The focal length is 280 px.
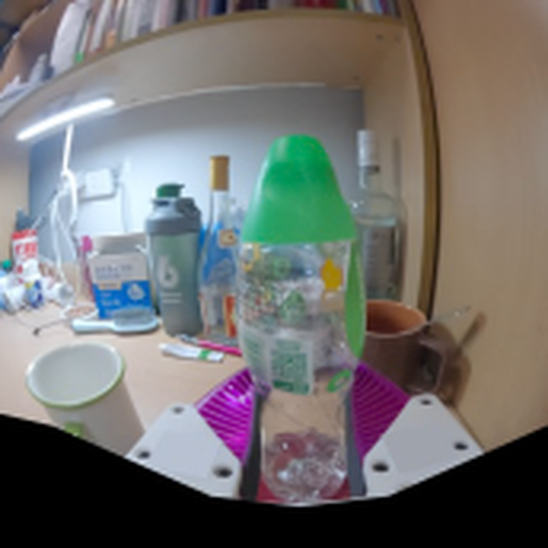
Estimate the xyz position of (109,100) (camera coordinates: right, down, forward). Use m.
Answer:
(-0.300, -0.293, 0.351)

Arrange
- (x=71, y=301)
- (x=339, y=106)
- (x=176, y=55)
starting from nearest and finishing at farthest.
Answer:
1. (x=176, y=55)
2. (x=71, y=301)
3. (x=339, y=106)

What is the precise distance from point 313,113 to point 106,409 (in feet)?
2.239

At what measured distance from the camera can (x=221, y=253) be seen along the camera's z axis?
402 millimetres

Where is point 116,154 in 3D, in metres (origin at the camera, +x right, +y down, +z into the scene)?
(-0.455, -0.322, 0.639)

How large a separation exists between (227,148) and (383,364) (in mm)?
585

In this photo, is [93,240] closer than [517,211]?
No

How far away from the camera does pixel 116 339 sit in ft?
1.329

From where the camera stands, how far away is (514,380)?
0.143m

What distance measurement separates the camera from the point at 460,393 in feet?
0.734

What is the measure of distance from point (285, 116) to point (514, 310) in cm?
62.2

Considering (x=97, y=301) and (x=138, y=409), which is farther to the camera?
(x=97, y=301)

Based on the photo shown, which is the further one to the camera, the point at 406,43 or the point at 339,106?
the point at 339,106

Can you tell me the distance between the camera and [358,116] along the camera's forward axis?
0.578 metres

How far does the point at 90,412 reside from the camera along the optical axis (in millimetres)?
141

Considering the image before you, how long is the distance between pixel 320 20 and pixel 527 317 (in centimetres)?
38.7

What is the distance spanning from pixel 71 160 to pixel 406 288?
0.940m

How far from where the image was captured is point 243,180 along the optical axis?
637 mm

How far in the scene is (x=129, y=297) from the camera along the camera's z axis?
479mm

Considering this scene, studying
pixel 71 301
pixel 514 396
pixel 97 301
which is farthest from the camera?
pixel 71 301

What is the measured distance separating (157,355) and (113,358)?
0.176 m

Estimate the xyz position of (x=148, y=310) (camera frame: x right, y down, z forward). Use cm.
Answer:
(-22.5, 6.8, 45.9)

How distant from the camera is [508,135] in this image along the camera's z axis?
0.138 meters
